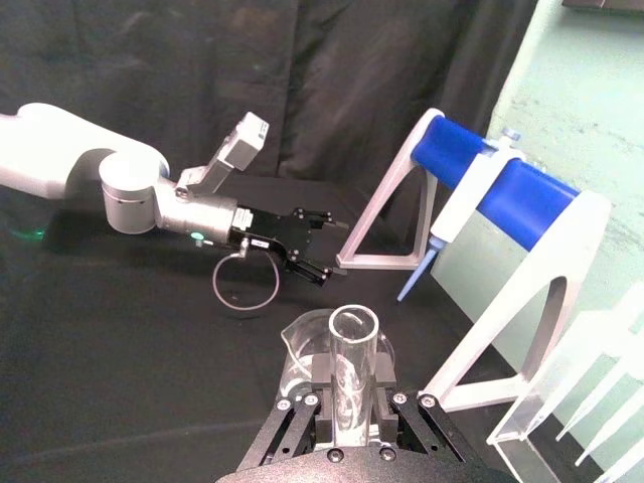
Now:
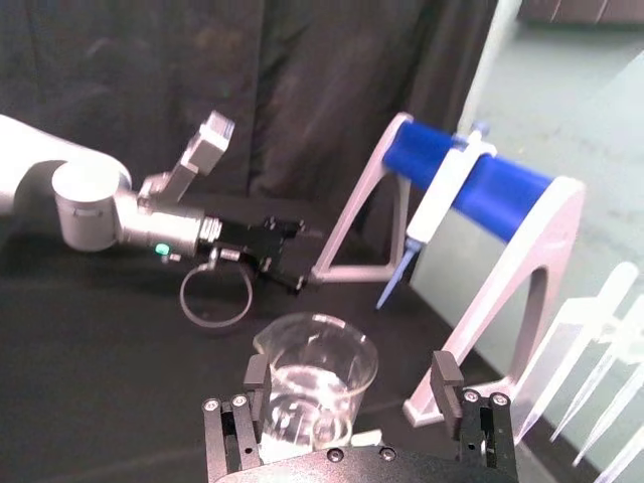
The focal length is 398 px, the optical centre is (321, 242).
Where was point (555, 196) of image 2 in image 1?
[580, 210]
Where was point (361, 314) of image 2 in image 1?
[383, 303]
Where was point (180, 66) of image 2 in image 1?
[216, 49]
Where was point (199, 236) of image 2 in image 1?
[232, 225]
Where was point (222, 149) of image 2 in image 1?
[258, 148]
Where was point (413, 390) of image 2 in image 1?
[427, 382]
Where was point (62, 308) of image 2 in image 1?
[106, 285]
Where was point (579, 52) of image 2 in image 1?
[628, 42]
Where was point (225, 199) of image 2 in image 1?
[255, 180]
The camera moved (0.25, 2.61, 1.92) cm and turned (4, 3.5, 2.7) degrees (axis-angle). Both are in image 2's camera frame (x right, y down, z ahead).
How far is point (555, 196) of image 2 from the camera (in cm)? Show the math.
Match in image 1: (580, 210)
Lens distortion: small
Corrected for the turn = (580, 210) rotated by (-4, -3.5, -2.7) degrees = (545, 227)
Disparity in y = 227 - 196 = 31 px
Pixels from centre = 227 - 242 = -15 px
Depth = (focal length * move down - pixels from centre * move ahead) / disparity = (398 * 2.61 - (-15) * 1.92) / 31 = (1038.78 - (-28.8)) / 31 = 1067.58 / 31 = 34.4 cm
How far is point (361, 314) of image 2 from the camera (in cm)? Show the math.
Match in image 1: (383, 303)
Lens distortion: small
Corrected for the turn = (383, 303) rotated by (-4, -3.5, -2.7) degrees = (362, 329)
Disparity in y = 329 - 314 = 15 px
Pixels from centre = 329 - 242 = 87 px
Depth = (focal length * move down - pixels from centre * move ahead) / disparity = (398 * 2.61 - 87 * 1.92) / 15 = (1038.78 - 167.04) / 15 = 871.74 / 15 = 58.1 cm
